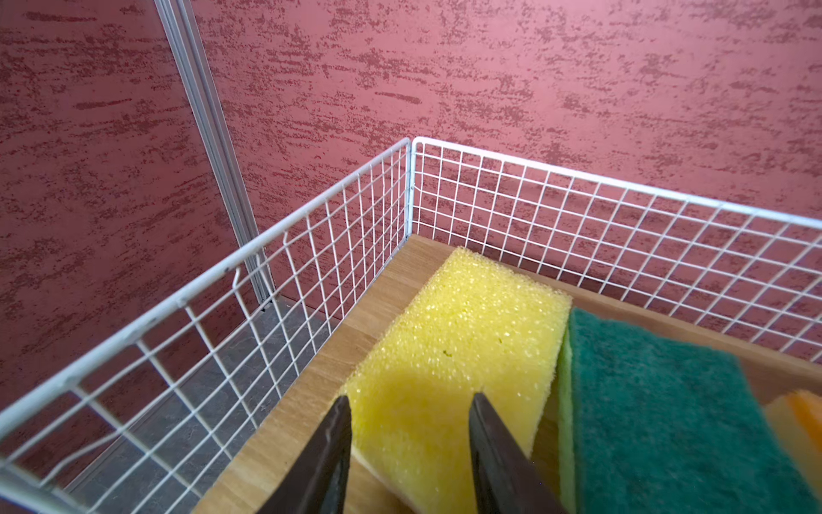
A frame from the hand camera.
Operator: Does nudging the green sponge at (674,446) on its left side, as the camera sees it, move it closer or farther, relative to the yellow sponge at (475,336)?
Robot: farther
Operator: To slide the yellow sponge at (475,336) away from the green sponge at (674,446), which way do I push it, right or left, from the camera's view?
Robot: left
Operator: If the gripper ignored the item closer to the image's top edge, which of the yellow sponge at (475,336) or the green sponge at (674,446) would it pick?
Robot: the green sponge
